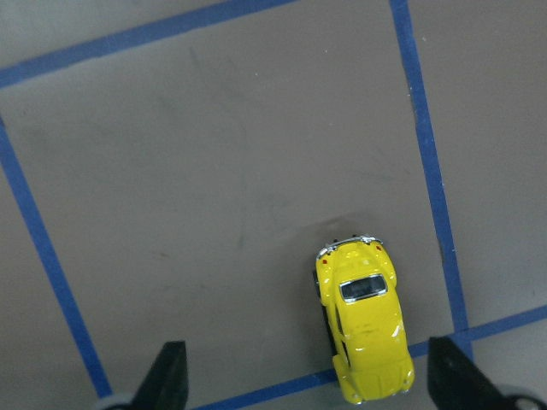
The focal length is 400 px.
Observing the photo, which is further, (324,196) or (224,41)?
(324,196)

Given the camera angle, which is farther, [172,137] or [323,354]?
[323,354]

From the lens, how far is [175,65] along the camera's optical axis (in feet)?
0.73

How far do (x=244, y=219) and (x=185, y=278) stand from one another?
0.172ft

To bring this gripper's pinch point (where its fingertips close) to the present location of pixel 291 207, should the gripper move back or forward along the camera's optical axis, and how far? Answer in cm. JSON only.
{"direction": "forward", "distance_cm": 8.5}

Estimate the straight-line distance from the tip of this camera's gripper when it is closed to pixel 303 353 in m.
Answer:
0.11

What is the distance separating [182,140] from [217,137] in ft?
0.07

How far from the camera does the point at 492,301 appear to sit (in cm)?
26.6

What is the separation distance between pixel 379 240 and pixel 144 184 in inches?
5.80

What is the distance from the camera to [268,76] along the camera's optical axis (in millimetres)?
229

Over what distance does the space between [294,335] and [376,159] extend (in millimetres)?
126

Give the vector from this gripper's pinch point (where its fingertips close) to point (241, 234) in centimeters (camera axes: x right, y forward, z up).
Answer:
(-3.3, 8.6, 3.9)

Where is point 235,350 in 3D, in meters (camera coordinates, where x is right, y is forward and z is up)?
(-0.026, 0.261, -0.096)

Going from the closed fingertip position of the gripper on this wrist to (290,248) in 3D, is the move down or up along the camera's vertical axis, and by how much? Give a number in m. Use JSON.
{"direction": "up", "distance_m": 0.030}

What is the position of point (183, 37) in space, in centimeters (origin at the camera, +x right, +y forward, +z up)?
(-5.1, 22.1, 9.4)

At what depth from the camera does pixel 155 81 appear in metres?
0.23

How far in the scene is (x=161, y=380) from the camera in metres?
0.12

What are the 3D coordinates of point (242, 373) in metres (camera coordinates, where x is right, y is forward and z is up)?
(-0.022, 0.264, -0.112)

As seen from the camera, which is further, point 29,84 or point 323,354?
point 323,354

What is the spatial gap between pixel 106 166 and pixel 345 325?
0.17 m

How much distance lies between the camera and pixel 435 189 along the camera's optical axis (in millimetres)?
248

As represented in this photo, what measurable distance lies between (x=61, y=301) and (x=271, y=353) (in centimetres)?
13.6

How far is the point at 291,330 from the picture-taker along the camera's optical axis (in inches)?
10.29

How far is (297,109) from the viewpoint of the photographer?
233 mm

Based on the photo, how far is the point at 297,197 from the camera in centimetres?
24.4
